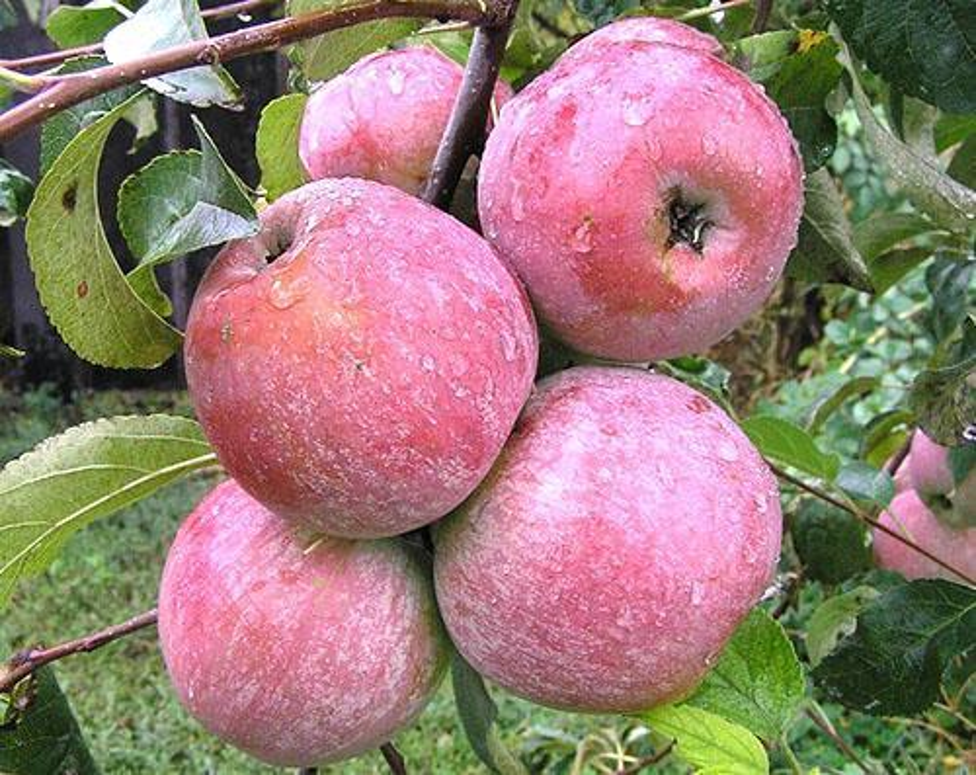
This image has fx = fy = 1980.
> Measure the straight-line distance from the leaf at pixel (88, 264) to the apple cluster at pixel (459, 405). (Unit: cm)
around 8.7 centimetres
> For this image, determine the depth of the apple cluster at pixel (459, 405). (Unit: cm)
around 38.9 centimetres
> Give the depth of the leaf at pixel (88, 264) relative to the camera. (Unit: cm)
around 41.4 centimetres
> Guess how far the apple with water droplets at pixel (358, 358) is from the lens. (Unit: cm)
around 38.1 centimetres
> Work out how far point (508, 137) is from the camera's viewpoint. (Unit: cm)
around 41.4 centimetres
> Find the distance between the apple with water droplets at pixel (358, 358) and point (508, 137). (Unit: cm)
around 6.4 centimetres
